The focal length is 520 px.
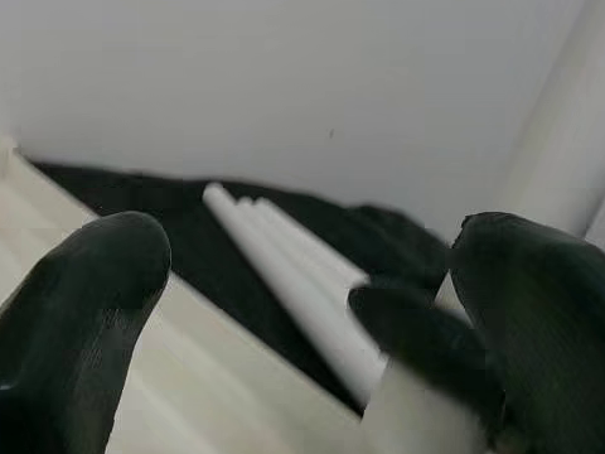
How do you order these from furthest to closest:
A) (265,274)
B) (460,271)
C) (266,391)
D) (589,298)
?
(265,274) > (266,391) > (460,271) > (589,298)

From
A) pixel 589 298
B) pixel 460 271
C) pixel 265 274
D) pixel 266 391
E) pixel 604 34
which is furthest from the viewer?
pixel 265 274

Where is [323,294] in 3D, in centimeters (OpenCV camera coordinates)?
(1.6, 5.3, 41.0)

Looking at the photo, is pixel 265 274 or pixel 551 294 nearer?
pixel 551 294

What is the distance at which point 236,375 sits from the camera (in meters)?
0.285

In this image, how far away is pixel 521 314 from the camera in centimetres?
7.9

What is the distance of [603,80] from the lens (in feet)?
0.533

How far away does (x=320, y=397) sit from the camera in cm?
28.6

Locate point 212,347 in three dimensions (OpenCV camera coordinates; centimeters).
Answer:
(-5.2, 7.0, 29.6)

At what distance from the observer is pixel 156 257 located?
9.1 cm

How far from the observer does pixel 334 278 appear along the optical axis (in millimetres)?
441

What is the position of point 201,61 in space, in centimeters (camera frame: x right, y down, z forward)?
(-10.5, -17.3, 51.8)

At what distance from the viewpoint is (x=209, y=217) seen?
0.506 meters

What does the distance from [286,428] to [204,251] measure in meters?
0.208

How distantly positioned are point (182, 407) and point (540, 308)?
0.746ft

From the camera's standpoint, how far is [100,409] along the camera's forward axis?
2.74 inches

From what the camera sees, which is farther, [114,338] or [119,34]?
[119,34]

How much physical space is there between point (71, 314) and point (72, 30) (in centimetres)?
46.4

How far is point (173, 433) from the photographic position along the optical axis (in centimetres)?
25.1

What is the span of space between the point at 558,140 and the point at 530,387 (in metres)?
0.118

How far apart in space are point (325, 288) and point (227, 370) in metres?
0.152

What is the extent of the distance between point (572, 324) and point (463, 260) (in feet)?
0.098

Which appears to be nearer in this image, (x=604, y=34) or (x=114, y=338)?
(x=114, y=338)
